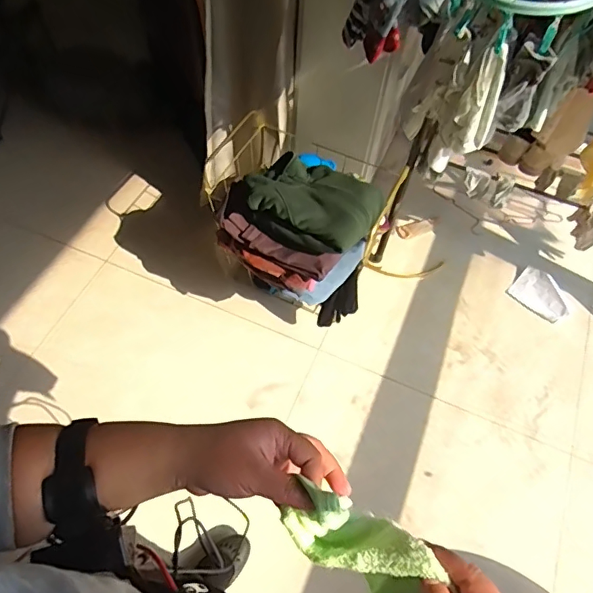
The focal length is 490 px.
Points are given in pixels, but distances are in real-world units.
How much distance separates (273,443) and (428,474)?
3.685 feet

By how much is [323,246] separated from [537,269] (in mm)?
1009

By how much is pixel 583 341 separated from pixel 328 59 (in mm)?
1212

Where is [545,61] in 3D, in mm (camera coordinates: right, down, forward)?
(496, -469, 978)

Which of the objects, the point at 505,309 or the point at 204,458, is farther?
the point at 505,309

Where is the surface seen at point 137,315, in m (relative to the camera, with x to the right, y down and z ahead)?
(-0.522, 0.061, 1.607)

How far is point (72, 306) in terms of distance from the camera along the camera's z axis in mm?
1579

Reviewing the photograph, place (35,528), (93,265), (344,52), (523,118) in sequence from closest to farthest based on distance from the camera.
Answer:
(35,528) < (523,118) < (344,52) < (93,265)

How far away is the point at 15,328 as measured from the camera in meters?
1.53

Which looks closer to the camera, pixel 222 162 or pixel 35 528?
pixel 35 528

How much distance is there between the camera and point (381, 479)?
133.8cm

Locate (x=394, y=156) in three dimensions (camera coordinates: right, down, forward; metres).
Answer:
(0.406, -0.583, 2.036)

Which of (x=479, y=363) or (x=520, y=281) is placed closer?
(x=479, y=363)

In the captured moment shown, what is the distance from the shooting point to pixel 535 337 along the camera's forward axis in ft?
5.31

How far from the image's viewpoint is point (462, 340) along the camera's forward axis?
1.59m

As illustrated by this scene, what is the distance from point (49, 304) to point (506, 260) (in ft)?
5.16

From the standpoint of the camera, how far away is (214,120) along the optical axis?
144.5 centimetres

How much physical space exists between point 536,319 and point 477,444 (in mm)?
502

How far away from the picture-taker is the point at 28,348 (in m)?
1.51

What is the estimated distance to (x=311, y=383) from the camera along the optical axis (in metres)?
1.48

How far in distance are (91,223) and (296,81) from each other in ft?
2.81

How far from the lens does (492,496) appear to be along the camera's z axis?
1.37 m

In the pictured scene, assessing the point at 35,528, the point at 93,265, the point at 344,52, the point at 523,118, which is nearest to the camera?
the point at 35,528
